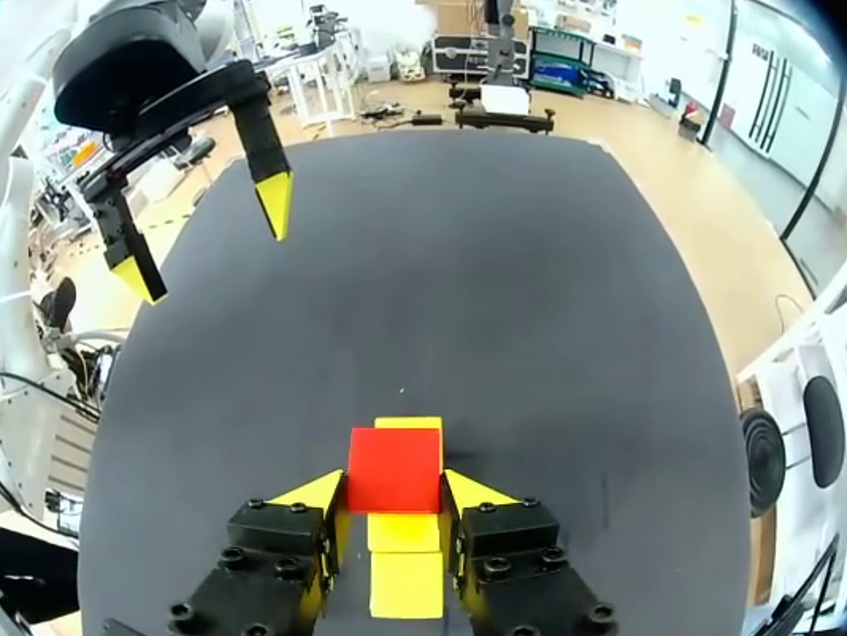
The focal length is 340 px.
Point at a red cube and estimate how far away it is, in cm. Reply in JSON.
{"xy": [397, 468], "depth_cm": 11.2}
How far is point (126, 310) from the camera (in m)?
1.43
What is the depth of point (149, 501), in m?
0.22
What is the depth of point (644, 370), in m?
0.24
